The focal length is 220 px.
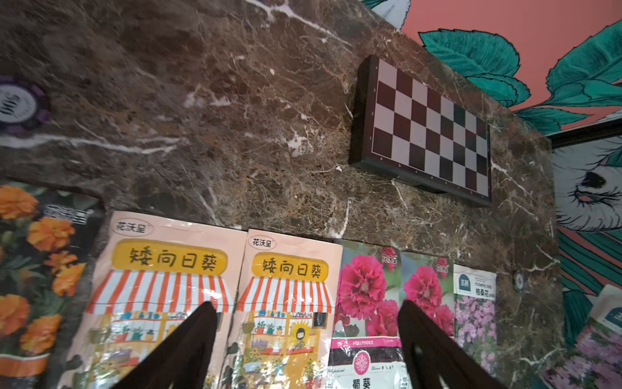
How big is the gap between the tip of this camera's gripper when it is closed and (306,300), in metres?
0.157

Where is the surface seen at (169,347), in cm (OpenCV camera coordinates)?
(-4.3, 4.7, 6.9)

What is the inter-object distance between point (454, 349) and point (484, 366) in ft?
1.377

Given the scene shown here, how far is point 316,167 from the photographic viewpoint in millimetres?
269

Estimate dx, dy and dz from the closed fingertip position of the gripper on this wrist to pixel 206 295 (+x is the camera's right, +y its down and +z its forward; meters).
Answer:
(-0.092, 0.042, 0.106)

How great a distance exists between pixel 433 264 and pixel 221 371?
0.305m

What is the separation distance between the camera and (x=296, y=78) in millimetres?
271

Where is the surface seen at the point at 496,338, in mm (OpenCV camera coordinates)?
(333, 245, 379)

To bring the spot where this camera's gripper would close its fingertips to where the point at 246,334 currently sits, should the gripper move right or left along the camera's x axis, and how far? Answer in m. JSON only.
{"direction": "left", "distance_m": 0.057}

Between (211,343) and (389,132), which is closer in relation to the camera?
(211,343)

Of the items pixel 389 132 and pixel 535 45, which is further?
pixel 535 45

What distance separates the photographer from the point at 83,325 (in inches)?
6.49

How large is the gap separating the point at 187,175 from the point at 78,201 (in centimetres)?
7.7

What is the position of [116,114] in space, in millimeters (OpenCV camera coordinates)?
(-165, -61, 190)

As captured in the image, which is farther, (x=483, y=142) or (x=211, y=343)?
(x=483, y=142)

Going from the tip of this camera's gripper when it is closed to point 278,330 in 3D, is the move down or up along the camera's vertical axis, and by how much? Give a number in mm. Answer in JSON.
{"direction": "down", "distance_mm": 85}

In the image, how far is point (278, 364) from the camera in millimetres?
219

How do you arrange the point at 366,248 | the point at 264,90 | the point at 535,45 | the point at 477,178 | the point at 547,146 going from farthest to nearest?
the point at 547,146
the point at 535,45
the point at 477,178
the point at 366,248
the point at 264,90

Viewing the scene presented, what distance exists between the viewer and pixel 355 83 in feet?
1.024

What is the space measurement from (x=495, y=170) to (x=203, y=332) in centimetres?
56.5

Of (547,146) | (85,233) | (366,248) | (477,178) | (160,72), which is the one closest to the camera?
(85,233)

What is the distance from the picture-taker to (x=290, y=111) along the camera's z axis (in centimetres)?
26.2

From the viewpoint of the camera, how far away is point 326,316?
0.247 meters

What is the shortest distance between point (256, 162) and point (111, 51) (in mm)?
155

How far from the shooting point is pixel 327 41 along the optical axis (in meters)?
0.299

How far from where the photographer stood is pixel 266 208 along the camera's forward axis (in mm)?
236

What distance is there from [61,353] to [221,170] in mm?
172
